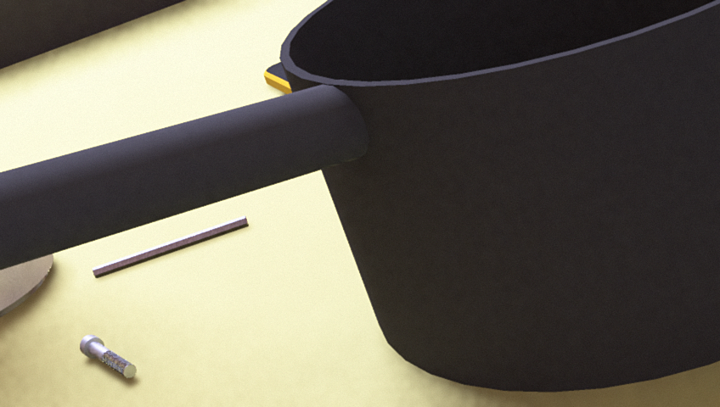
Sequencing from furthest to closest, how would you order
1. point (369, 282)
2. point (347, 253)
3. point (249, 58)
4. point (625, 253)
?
point (249, 58), point (347, 253), point (369, 282), point (625, 253)

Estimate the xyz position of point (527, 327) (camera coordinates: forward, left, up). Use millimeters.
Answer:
(350, -45, -33)

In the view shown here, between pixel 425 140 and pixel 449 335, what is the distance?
0.208 feet

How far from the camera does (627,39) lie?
12.22 inches

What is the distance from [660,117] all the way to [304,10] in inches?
22.26

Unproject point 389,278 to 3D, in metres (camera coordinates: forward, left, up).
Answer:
(0.378, -0.009, -0.022)

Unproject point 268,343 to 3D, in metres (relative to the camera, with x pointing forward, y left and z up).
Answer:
(0.436, 0.031, -0.047)

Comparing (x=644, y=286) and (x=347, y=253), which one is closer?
(x=644, y=286)

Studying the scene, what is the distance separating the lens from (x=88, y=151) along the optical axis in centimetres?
31.4

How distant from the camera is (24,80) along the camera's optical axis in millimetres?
929

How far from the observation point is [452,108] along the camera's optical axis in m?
0.326

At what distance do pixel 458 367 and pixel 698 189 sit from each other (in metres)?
0.088

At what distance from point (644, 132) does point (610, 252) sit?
3.3cm

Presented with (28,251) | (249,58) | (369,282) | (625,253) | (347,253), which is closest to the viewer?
(28,251)

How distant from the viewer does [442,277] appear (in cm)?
35.8

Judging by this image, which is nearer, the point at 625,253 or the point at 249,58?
the point at 625,253

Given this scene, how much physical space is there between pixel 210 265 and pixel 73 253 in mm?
91

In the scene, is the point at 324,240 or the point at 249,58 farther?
the point at 249,58

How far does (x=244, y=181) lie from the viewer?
32.9cm

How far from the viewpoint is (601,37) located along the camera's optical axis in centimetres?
47.8

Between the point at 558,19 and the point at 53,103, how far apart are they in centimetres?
44.9

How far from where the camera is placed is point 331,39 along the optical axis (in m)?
0.435

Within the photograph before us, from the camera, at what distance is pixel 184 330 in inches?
18.35
